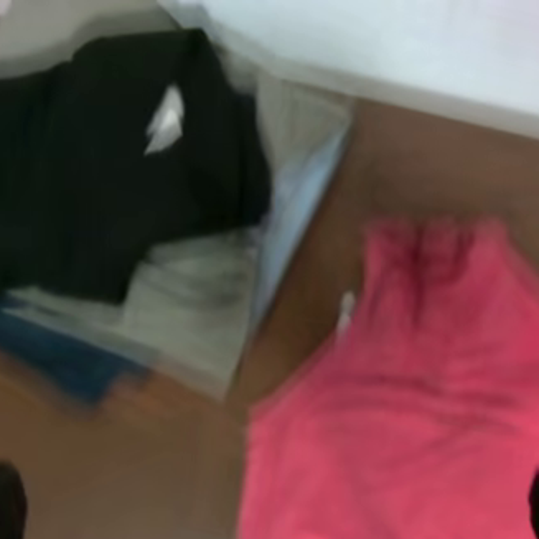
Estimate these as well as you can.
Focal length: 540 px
> From the camera, how far is the cloth at (65, 195)?
a) 28 inches
b) 58 inches
c) 6 inches
d) 13 inches
d
> how far is the cloth at (65, 195) off the gripper centerline, left or right?
a) 5 inches right
b) 5 inches left
b
